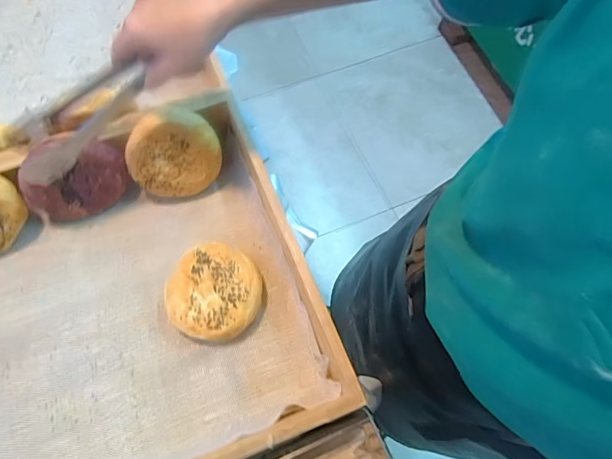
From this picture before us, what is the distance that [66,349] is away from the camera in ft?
1.60

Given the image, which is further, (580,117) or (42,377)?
(42,377)

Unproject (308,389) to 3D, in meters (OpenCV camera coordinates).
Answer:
(0.002, 0.184, 0.494)

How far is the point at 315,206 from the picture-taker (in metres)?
1.43

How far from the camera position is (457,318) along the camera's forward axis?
32.5cm

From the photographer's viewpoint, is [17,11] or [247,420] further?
[17,11]

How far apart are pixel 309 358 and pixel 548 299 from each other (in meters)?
0.32

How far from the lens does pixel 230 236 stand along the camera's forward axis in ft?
1.84

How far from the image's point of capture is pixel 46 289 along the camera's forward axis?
50.8 centimetres

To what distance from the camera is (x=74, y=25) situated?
25.53 inches

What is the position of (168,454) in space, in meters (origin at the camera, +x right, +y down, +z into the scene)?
(-0.151, 0.246, 0.456)

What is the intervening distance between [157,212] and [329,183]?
959mm

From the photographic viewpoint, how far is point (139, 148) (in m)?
0.49

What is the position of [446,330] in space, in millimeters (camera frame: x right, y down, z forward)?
(106, 77, 337)

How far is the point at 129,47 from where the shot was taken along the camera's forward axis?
0.40 meters

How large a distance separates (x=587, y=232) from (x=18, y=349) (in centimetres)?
56.1

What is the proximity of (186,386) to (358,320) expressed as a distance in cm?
35.4

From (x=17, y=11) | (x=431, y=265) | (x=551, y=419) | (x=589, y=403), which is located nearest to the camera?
(x=589, y=403)

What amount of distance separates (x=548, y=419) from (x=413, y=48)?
166.5 cm

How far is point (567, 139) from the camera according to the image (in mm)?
202

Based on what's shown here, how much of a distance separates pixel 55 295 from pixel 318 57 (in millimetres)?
1380

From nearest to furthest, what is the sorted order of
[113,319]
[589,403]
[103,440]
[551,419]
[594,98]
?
[594,98]
[589,403]
[551,419]
[103,440]
[113,319]

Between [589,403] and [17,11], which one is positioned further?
[17,11]
